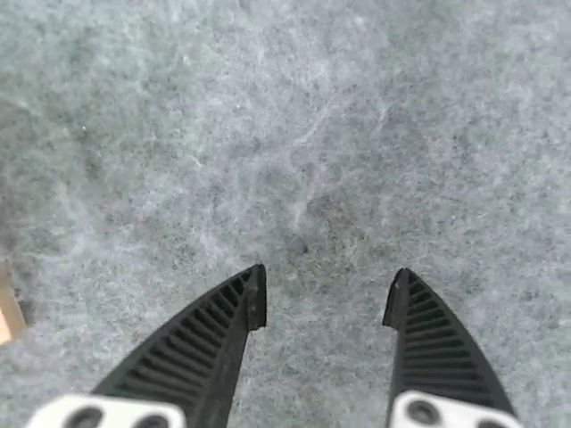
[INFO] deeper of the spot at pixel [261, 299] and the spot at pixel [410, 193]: spot at pixel [410, 193]
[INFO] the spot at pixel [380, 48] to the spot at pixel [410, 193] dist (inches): 2.2
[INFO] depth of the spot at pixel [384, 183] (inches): 6.1
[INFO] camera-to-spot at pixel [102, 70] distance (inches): 5.8
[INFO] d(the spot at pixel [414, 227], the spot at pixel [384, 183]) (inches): 0.8
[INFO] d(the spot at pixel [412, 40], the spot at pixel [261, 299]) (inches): 4.3
